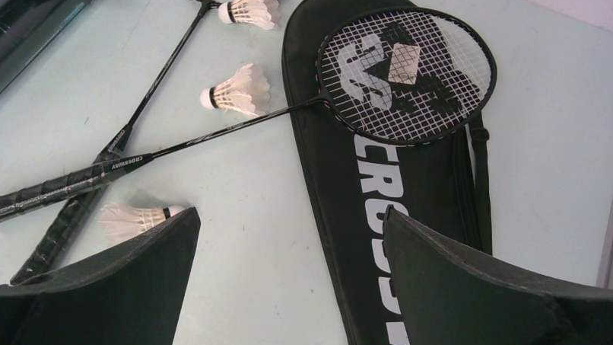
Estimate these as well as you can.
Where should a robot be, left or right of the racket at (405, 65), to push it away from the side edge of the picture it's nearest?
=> Right.
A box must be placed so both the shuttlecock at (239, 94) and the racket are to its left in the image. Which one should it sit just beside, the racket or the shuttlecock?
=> The racket.
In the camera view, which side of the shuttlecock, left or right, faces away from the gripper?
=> Left.
